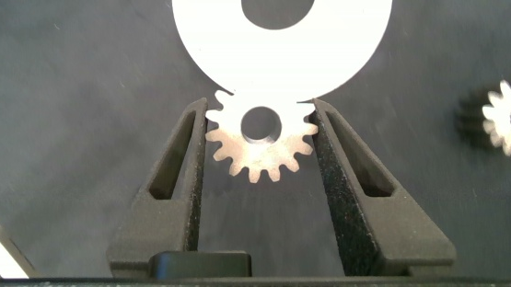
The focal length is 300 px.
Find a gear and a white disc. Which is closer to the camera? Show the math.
Gear: pixel (260, 154), depth ≈ 11.1 cm
White disc: pixel (296, 61), depth ≈ 19.3 cm
Depths: 11.1 < 19.3
Closer to the camera: gear
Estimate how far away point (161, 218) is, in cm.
6.9
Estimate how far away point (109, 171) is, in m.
0.220
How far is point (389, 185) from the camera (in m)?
0.079
